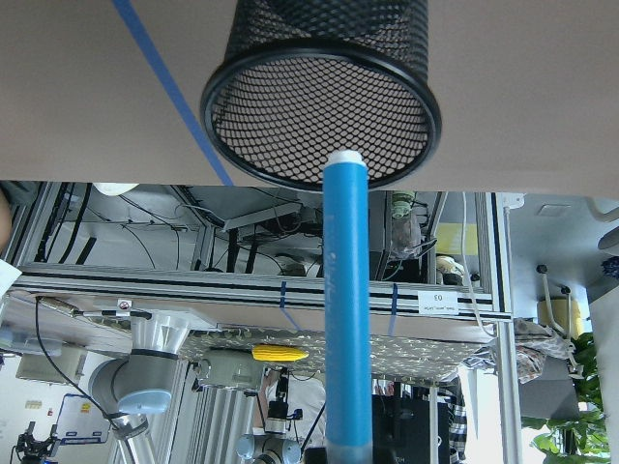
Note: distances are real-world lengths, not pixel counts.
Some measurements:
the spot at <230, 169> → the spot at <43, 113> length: 15.0 centimeters
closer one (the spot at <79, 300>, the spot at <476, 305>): The spot at <476, 305>
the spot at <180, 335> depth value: 117.3 centimeters
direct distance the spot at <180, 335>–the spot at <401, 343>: 60.0 centimeters
